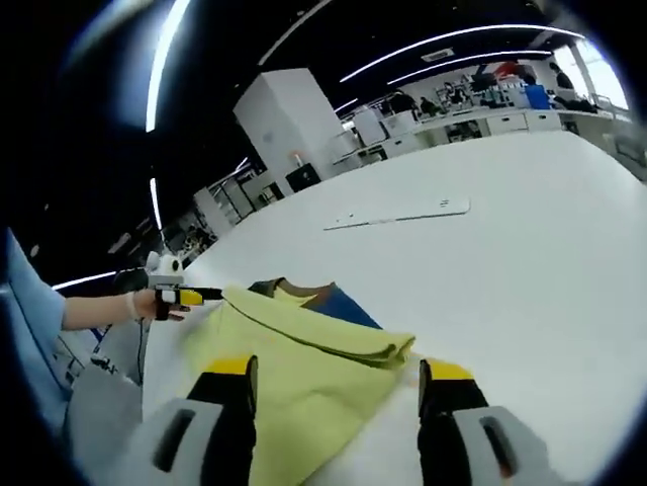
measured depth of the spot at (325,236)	43.0cm
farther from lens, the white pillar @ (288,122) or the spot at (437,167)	the white pillar @ (288,122)
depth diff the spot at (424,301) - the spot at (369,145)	-192.8cm
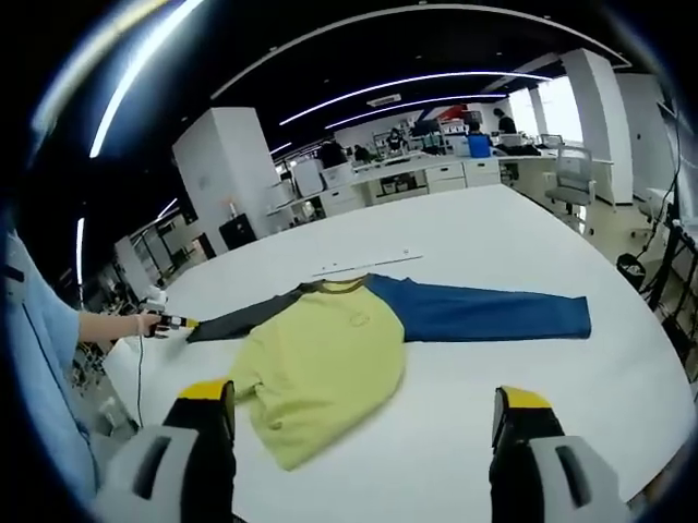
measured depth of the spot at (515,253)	42.5cm
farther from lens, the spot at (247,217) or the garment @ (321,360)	the spot at (247,217)
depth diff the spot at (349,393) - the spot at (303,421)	4.0cm
